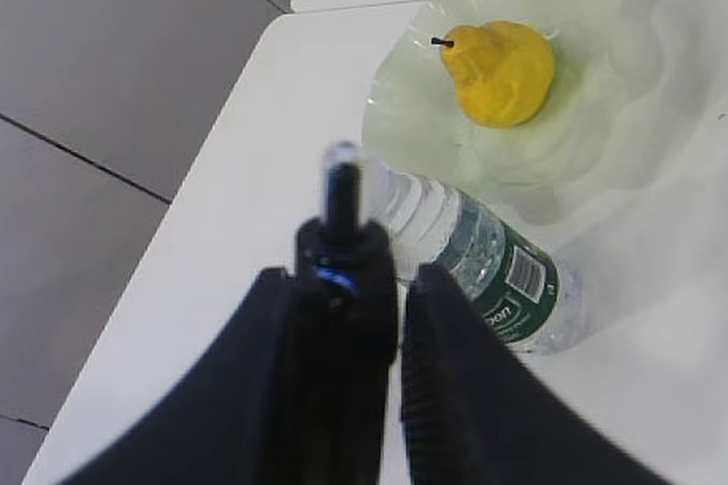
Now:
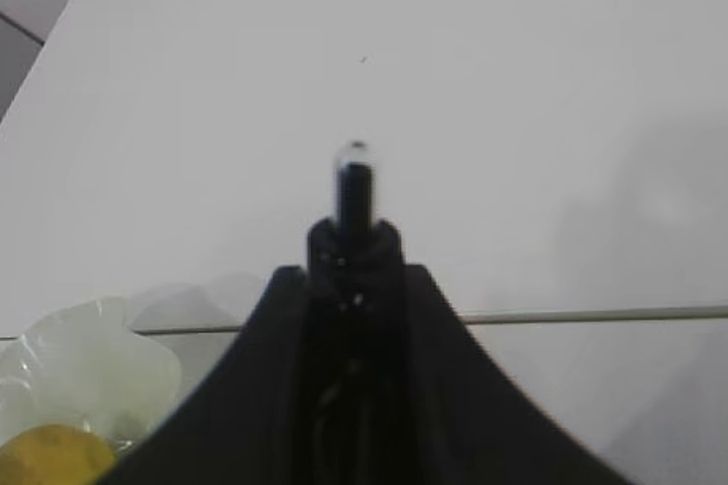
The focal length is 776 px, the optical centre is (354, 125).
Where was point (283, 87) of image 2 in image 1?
out of view
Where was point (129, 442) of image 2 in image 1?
[553, 45]
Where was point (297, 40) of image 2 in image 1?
out of view
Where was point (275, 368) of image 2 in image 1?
on the gripper
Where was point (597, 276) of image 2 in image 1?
out of view
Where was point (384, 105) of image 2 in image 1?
out of view
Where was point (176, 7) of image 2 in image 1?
out of view
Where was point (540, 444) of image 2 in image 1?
on the gripper
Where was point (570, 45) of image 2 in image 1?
out of view
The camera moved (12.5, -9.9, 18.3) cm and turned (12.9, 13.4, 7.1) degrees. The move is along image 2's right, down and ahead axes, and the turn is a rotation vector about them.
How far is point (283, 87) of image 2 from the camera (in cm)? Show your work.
Match in image 1: out of view, so can't triangulate
Estimated depth ≈ 51.9 cm
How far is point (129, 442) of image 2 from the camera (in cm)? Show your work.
Match in image 1: (553, 45)
Lens distortion: small
With the camera's turn undone = (553, 45) rotated by (-12.9, -13.4, -7.1) degrees = (367, 208)
Parallax in x = 367 - 129 = 238 px
Pixels from centre = 367 - 354 = 13 px
Depth = (focal length · move right - pixels from centre · move ahead) / parallax = (776 · 12.5 - 13 · 18.3) / 238 = (9700 - 237.9) / 238 = 9462.1 / 238 = 39.8 cm
